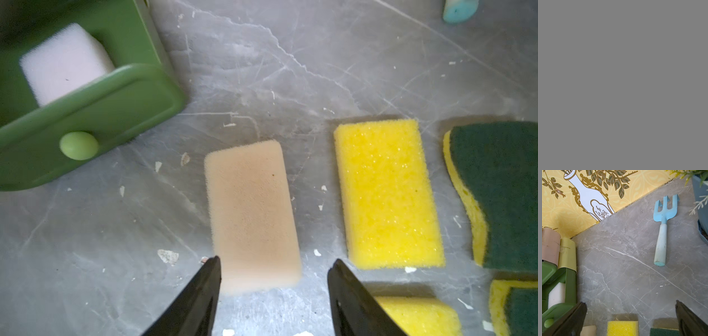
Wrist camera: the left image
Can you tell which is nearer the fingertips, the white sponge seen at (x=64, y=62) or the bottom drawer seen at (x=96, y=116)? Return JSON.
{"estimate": "bottom drawer"}
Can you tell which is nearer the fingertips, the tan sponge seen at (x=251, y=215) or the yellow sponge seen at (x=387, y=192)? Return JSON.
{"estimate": "tan sponge"}
